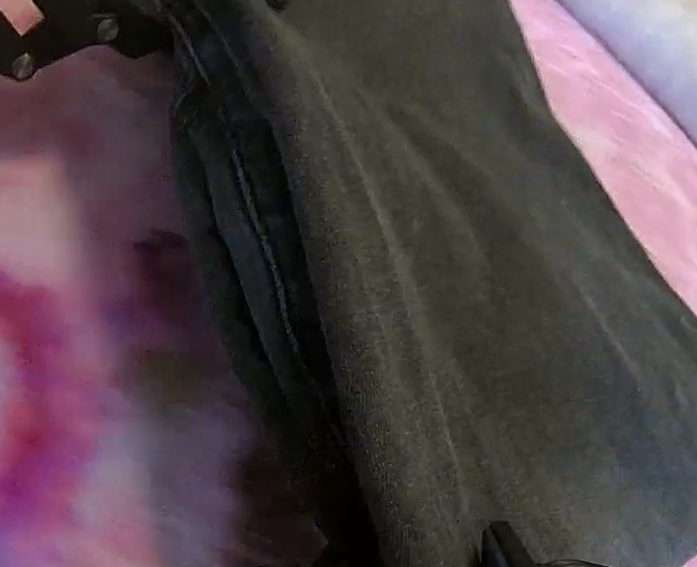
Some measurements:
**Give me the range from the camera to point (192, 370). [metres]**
Close to 0.178m.

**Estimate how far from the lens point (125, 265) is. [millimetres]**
It's about 188mm away.

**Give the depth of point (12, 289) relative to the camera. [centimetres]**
I'd estimate 16.8cm.

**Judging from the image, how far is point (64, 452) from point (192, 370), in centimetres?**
They're about 4.4cm apart.

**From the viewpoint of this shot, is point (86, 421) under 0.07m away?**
no

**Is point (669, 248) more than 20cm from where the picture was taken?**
yes

